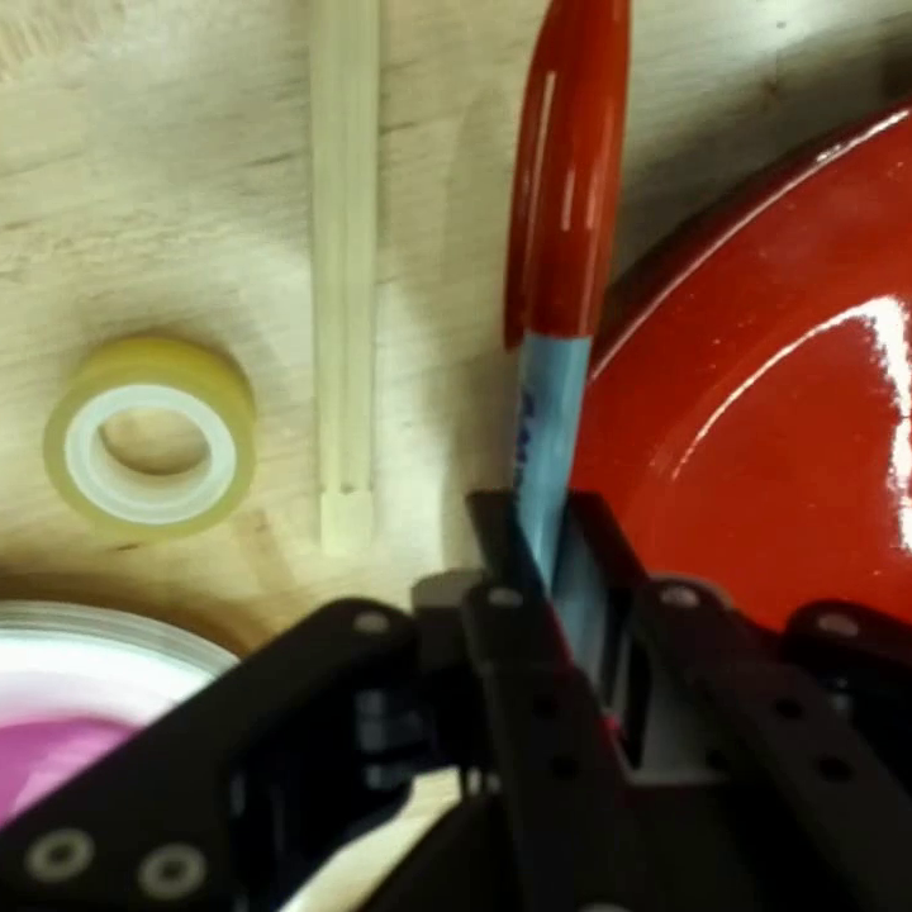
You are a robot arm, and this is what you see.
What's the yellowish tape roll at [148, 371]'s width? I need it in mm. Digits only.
45
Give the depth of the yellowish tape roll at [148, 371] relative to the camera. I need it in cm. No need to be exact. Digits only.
19
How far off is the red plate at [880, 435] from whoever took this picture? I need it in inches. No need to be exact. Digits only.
9
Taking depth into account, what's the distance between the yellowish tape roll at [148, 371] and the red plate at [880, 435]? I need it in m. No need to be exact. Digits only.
0.17
